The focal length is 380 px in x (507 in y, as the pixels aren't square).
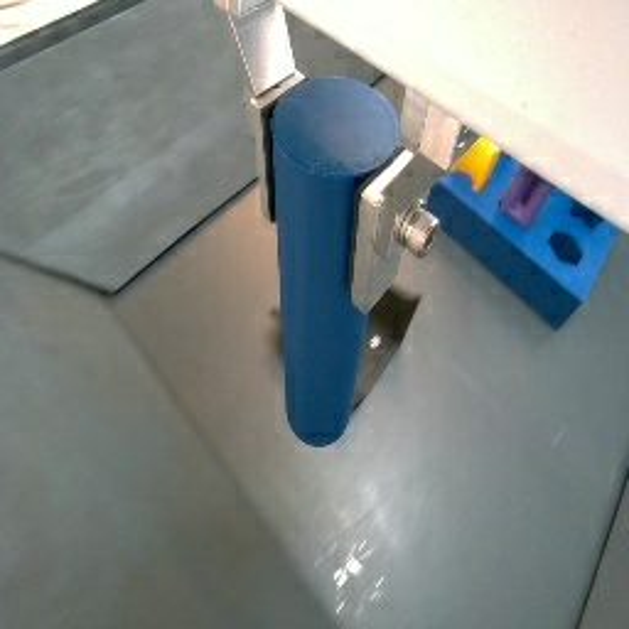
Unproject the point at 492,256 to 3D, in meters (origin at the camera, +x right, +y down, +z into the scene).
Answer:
(0.246, -0.057, 0.507)

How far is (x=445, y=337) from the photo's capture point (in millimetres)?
472

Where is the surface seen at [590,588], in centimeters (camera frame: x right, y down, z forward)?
(27.4, 19.9, 36.7)

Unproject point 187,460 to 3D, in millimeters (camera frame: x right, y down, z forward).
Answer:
(-112, 103, 358)

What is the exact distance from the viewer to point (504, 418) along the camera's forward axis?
17.06 inches

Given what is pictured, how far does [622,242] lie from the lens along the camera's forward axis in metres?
0.56

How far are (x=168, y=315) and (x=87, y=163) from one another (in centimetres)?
16.0

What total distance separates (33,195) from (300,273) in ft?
1.35

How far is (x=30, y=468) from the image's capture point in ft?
0.88

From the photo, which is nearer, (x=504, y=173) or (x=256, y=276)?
(x=256, y=276)

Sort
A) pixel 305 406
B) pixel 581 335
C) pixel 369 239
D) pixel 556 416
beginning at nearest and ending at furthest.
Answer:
pixel 369 239 < pixel 305 406 < pixel 556 416 < pixel 581 335

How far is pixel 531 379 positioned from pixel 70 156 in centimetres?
57.3

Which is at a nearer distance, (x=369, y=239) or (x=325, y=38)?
(x=369, y=239)

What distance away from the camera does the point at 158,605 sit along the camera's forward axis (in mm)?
255

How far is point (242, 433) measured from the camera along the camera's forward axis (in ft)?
1.33

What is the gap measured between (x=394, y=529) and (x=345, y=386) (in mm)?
236

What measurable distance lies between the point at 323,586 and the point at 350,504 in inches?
2.43

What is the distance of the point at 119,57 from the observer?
1.487 ft

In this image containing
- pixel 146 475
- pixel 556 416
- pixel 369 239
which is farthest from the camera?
pixel 556 416

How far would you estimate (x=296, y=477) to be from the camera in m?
0.39

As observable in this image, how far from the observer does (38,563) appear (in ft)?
0.76

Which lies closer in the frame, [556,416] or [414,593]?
[414,593]

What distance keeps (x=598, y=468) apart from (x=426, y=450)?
193 millimetres
